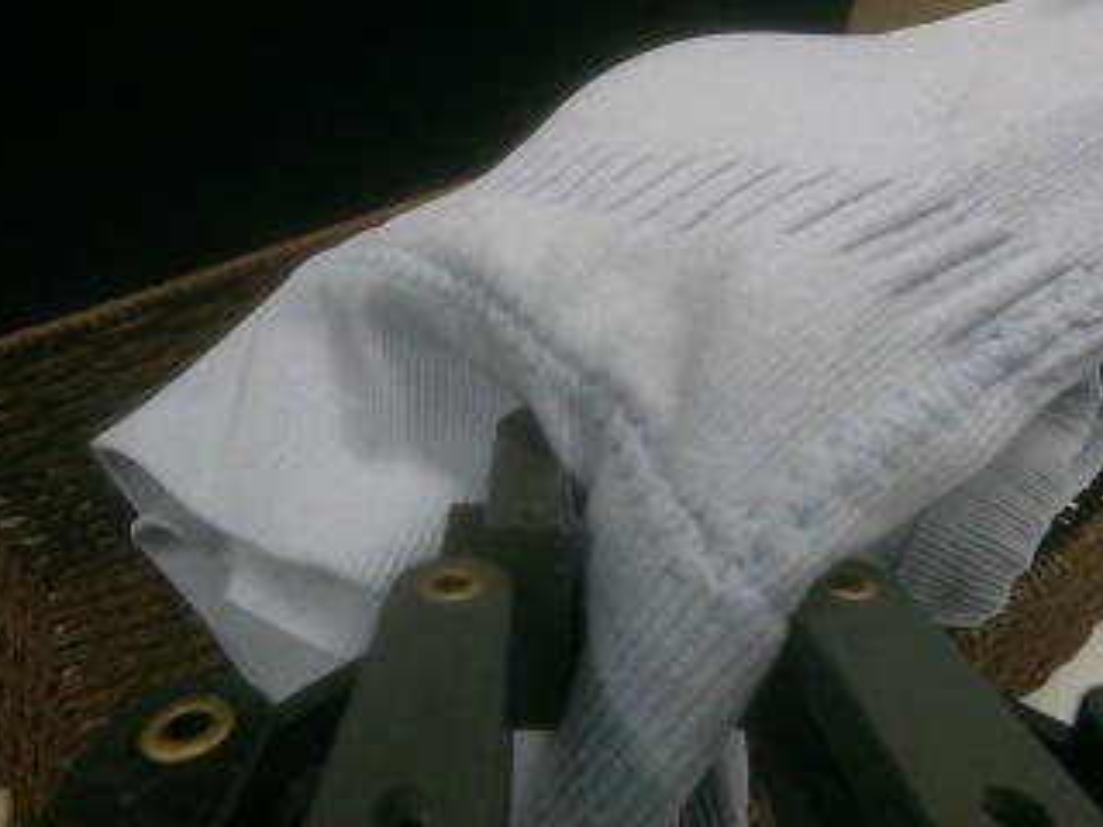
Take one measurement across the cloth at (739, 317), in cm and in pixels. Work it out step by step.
Actual size ~ 10.6 cm
Endpoints: (565, 109), (990, 616)
Size in pixels = sqrt((990 - 565)**2 + (616 - 109)**2) = 662 px
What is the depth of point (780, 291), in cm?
8.1
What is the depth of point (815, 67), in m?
0.108
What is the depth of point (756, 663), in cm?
6.8
